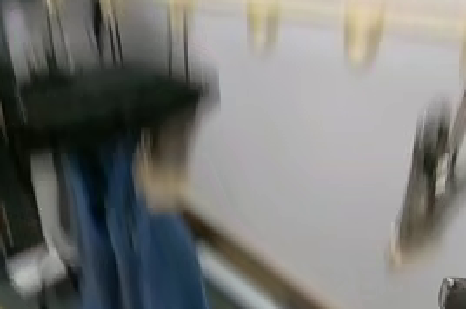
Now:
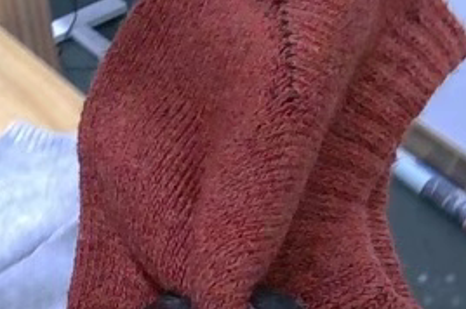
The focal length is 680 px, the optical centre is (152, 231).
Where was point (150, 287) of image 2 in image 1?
moved
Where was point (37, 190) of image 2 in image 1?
out of view
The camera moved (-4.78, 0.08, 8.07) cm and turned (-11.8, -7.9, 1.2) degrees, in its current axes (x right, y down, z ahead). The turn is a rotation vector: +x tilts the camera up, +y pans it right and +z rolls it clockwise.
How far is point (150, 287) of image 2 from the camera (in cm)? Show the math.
In image 1: it moved, so can't triangulate
Depth by eye ≈ 10.3 cm
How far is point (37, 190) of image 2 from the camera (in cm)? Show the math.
In image 1: out of view, so can't triangulate
Depth by eye ≈ 38.0 cm
